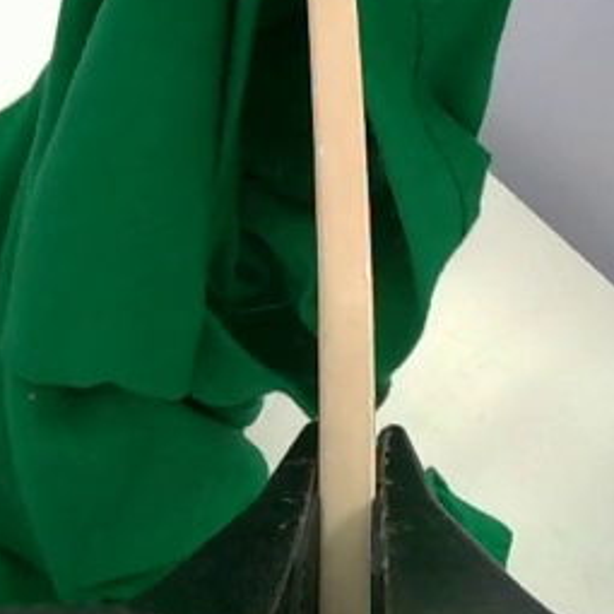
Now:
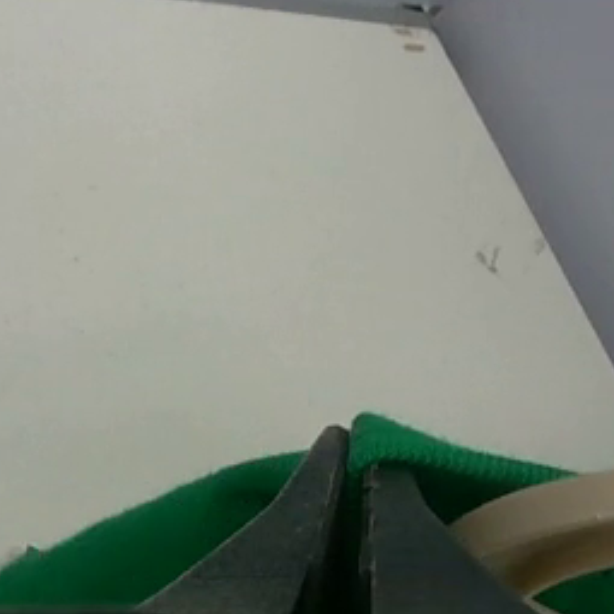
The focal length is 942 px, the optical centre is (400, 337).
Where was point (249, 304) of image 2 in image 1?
hidden
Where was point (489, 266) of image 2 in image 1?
hidden
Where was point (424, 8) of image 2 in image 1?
out of view
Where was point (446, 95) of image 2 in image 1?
out of view
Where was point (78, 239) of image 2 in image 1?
out of view
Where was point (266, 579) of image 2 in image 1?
on the gripper
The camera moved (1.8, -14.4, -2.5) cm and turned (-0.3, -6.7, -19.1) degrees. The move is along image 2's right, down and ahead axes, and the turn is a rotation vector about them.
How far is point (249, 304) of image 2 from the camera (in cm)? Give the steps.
Same point in image 1: hidden, so can't triangulate
Depth by eye ≈ 62.4 cm
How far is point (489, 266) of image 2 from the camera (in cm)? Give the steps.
Same point in image 1: hidden, so can't triangulate
Depth by eye ≈ 80.8 cm
